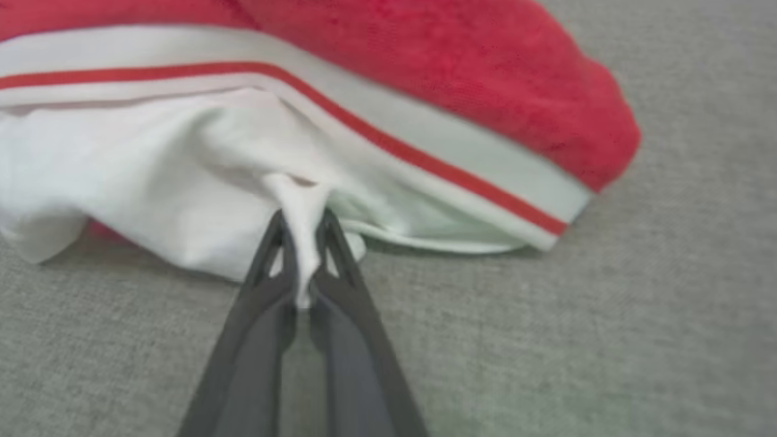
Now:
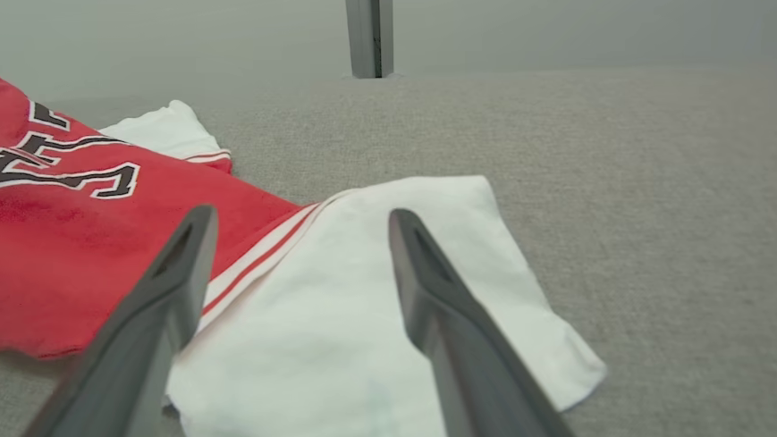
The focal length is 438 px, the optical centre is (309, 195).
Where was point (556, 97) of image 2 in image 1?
out of view
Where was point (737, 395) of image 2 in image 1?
out of view
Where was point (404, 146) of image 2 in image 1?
out of view
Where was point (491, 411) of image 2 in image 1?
on the gripper
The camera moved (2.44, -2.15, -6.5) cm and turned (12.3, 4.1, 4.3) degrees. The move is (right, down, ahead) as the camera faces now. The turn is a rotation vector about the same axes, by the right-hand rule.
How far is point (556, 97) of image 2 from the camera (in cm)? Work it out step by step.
In image 1: out of view, so can't triangulate
Depth by eye ≈ 29.8 cm
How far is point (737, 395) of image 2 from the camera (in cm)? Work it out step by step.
In image 1: out of view, so can't triangulate
Depth by eye ≈ 13.1 cm
